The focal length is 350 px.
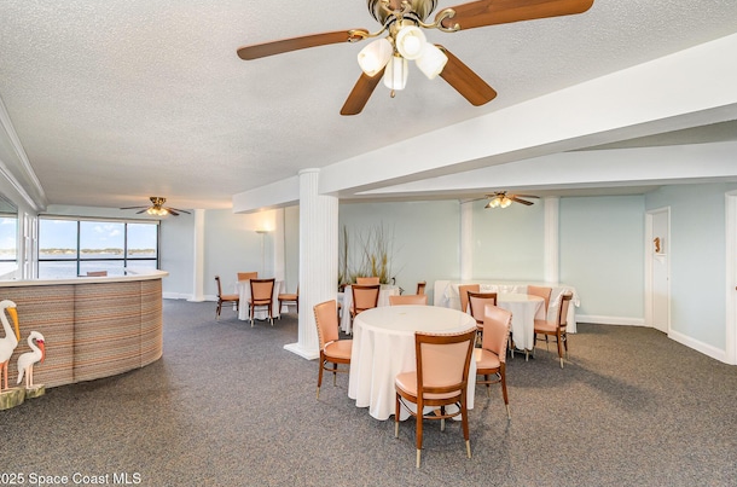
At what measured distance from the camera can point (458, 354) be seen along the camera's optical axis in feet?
8.01

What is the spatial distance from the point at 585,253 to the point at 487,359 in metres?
4.95

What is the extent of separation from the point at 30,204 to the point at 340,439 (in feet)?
26.5

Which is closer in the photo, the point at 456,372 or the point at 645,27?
the point at 645,27

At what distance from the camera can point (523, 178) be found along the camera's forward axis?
14.0 feet

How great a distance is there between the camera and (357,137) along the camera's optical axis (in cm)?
357

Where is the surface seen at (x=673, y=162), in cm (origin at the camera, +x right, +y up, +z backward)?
(327, 87, -380)

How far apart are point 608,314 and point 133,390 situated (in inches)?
301

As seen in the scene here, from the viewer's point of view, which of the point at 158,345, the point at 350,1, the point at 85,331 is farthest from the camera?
the point at 158,345

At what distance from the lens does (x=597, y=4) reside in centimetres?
161

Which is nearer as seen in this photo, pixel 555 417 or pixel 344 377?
pixel 555 417

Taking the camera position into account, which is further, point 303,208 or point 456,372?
point 303,208

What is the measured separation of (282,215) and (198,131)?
5.46 m

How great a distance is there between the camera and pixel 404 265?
790 cm

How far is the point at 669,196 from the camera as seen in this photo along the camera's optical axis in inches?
227

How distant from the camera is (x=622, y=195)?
6.65m

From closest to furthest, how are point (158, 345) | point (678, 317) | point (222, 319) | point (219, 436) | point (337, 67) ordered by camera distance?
point (337, 67)
point (219, 436)
point (158, 345)
point (678, 317)
point (222, 319)

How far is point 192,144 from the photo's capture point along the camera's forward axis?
3.79m

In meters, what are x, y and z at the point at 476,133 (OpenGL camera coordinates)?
(0.92, 0.93, -3.01)

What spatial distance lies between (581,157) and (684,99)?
7.00 ft

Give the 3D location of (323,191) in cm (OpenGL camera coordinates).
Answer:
(-62, 70, -479)

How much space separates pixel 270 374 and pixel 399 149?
2.92 m

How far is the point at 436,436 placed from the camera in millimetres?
2729
